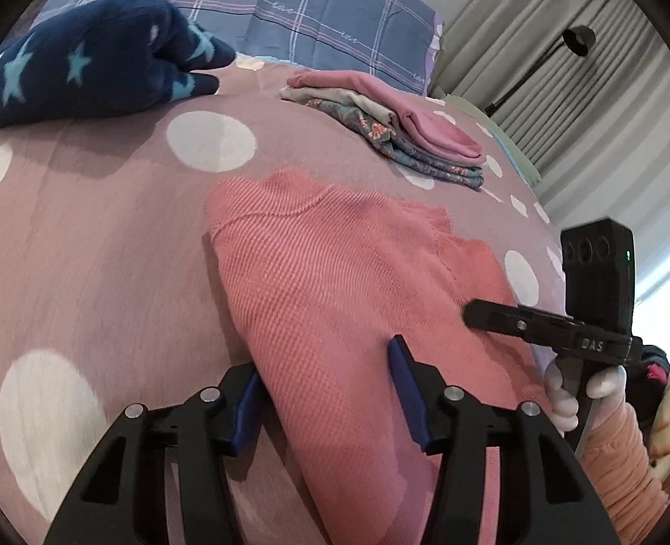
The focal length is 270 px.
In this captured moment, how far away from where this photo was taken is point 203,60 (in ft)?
0.538

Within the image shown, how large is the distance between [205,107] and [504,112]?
1.257 meters

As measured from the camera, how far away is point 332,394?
0.262ft

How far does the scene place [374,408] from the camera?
8.7 cm

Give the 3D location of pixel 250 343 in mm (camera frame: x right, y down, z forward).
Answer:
(-29, 24, 88)

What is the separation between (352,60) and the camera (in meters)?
0.678

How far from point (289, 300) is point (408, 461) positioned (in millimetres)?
74

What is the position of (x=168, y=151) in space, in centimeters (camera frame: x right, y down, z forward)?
(-9.8, -7.2, 12.7)

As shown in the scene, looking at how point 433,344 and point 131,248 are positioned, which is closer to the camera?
point 131,248

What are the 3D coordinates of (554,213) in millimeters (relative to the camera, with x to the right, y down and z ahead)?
(931, -252, 852)

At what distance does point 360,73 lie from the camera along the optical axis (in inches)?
9.74

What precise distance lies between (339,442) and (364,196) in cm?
11.9

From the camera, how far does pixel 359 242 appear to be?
0.131 metres

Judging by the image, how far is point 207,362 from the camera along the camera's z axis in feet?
0.299

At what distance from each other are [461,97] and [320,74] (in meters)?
1.017

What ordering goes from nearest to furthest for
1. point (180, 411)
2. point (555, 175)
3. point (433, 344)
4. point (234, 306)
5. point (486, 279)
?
point (180, 411) < point (234, 306) < point (433, 344) < point (486, 279) < point (555, 175)

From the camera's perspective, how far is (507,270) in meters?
0.248

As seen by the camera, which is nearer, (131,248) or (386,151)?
(131,248)

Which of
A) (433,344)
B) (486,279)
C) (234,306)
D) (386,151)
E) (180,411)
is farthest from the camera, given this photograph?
(386,151)

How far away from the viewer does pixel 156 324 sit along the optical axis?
0.286 ft

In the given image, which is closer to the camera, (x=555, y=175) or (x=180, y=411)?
(x=180, y=411)

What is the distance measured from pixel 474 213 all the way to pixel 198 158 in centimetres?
28.0

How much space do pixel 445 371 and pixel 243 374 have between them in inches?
3.94
